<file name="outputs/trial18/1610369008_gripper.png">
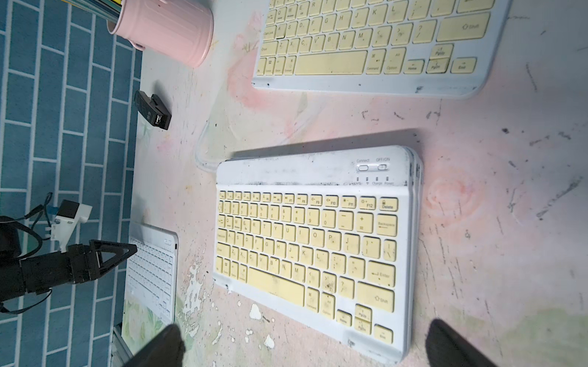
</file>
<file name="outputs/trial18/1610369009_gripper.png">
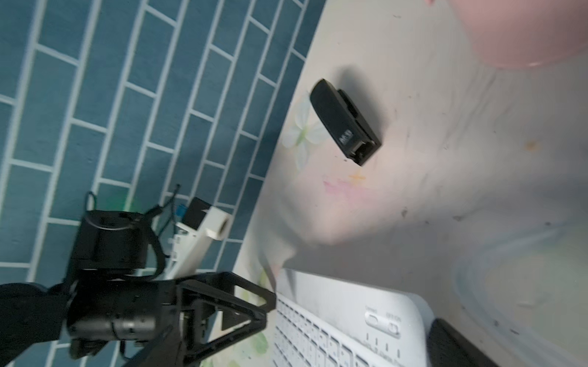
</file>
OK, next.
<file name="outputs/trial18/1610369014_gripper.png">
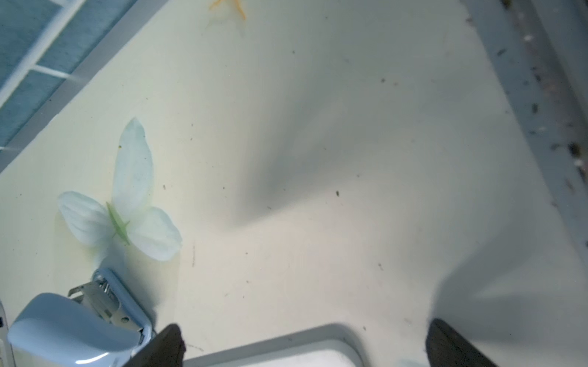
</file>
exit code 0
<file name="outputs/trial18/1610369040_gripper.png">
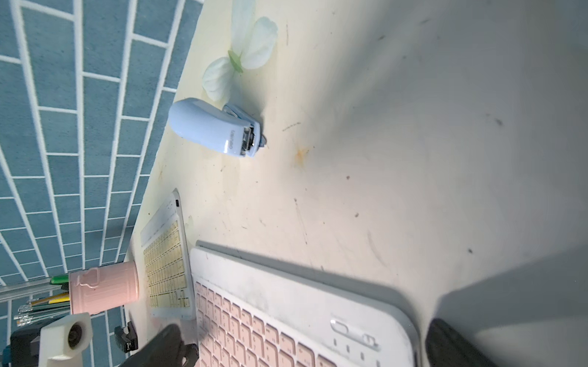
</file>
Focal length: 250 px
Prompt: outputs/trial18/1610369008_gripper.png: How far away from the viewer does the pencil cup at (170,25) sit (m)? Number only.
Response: 0.361

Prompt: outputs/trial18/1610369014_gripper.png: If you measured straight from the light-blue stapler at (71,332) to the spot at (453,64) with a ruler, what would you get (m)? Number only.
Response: 0.211

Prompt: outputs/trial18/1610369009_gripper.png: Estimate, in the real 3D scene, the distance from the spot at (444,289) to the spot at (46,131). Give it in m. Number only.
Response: 0.442

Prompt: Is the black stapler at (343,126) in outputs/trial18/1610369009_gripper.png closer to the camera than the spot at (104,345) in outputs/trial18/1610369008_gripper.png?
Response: yes

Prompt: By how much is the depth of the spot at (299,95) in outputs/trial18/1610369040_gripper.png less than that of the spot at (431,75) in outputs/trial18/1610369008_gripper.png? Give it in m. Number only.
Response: 0.040

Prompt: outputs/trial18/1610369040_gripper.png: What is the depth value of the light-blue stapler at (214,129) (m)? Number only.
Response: 0.162

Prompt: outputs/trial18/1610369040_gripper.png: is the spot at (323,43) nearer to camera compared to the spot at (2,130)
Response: yes

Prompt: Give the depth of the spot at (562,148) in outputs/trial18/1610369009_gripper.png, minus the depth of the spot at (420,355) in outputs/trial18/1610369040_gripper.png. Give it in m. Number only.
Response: 0.046

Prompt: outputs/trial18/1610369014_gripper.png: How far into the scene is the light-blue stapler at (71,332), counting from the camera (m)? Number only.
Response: 0.128

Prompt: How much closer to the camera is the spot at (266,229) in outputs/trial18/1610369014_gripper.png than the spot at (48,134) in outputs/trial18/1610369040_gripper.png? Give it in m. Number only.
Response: 0.215

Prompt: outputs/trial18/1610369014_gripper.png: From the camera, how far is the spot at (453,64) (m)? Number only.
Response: 0.093

